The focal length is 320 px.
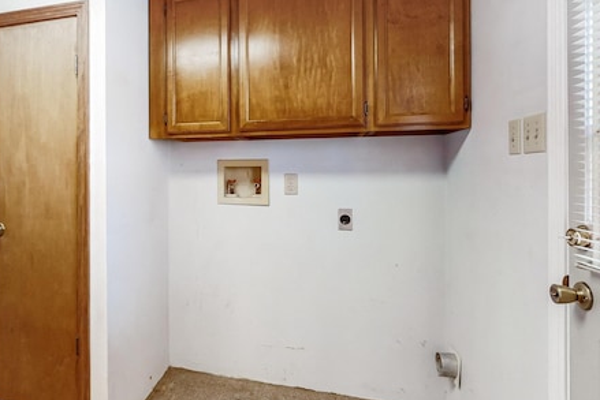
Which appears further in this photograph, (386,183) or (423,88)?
(386,183)

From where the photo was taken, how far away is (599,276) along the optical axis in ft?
2.96

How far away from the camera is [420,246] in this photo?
5.98 feet

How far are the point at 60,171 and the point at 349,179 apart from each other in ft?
4.86

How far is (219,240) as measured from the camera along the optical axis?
1968 millimetres

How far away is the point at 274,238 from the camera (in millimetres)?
1924

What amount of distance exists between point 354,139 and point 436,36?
62 cm

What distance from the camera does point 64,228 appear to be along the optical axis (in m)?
1.42

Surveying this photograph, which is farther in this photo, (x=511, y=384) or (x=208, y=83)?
(x=208, y=83)

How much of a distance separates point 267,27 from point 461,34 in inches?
35.7

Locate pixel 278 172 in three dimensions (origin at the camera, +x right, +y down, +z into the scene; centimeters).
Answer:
(-15, -17, 188)

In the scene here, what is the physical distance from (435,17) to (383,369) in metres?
1.84

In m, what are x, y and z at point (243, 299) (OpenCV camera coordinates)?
(-0.36, 0.60, 1.99)

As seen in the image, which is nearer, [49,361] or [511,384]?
[511,384]

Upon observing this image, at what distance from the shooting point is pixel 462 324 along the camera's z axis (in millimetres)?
1632

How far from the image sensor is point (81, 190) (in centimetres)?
138

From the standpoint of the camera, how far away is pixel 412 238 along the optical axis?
182 centimetres

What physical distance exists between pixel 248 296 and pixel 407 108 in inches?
55.1

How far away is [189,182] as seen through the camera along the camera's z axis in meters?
1.96

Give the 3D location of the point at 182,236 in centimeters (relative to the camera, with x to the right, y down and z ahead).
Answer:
(-77, 23, 199)

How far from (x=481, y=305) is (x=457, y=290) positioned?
8.9 inches
